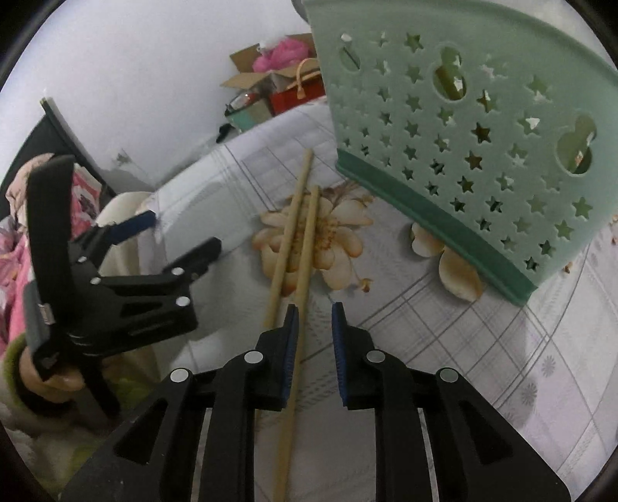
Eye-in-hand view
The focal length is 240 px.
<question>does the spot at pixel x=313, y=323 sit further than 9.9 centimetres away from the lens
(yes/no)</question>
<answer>yes</answer>
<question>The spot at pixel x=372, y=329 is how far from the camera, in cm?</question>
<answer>14.7 centimetres</answer>
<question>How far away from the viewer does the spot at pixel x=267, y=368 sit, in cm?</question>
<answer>7.8 centimetres</answer>
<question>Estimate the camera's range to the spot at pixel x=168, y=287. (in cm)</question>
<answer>13.0 centimetres</answer>
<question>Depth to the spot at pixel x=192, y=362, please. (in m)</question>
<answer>0.153 metres</answer>
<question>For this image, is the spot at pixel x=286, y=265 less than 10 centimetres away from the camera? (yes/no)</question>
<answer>no</answer>
